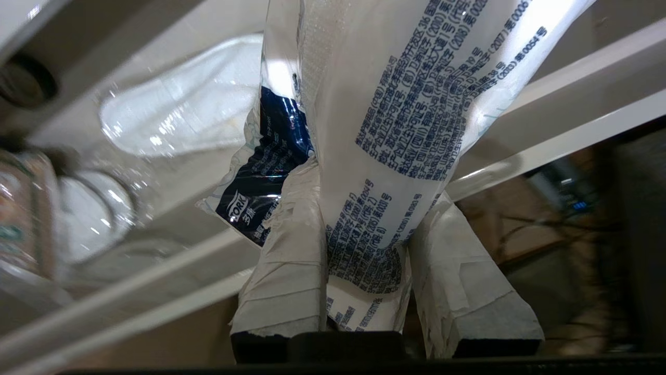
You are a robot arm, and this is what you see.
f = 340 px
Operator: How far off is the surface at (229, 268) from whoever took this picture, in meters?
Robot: 0.32 m.
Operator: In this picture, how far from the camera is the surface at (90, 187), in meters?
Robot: Looks like 0.45 m.
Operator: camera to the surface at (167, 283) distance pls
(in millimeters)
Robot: Its depth is about 346 mm.
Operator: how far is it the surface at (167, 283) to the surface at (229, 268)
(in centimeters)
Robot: Approximately 8 cm.
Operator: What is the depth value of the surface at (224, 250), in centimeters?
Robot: 33 cm, roughly.
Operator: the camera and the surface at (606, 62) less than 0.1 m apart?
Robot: no
